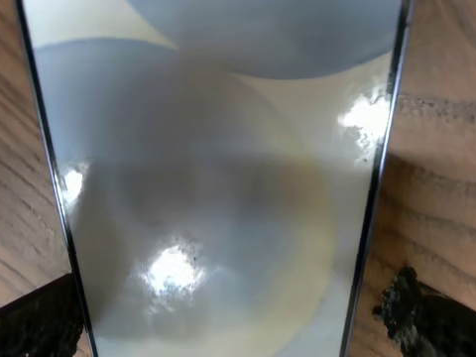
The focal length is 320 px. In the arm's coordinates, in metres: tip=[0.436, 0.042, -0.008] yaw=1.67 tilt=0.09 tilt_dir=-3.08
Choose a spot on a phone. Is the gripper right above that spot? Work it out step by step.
Phone: at (215, 102)
Spot straight below the gripper: (240, 293)
Gap right in the image: about -0.007 m
Gap up in the image: about 0.055 m
Image right, in the arm's axes = (cos(yaw), sin(yaw)) = (cos(1.67), sin(1.67)) = (-0.099, 0.995)
Image up, in the arm's axes = (-sin(yaw), cos(yaw)) = (-0.995, -0.099)
Move = gap right * image right + gap up * image up = -0.007 * (-0.099, 0.995) + 0.055 * (-0.995, -0.099) = (-0.054, -0.012) m
Goal = tip + move = (0.436, 0.042) + (-0.054, -0.012) = (0.382, 0.030) m
Length of the move = sqrt((-0.054)^2 + (-0.012)^2) = 0.055 m
Lined up (within 0.02 m)? 0.055 >= 0.02, so no
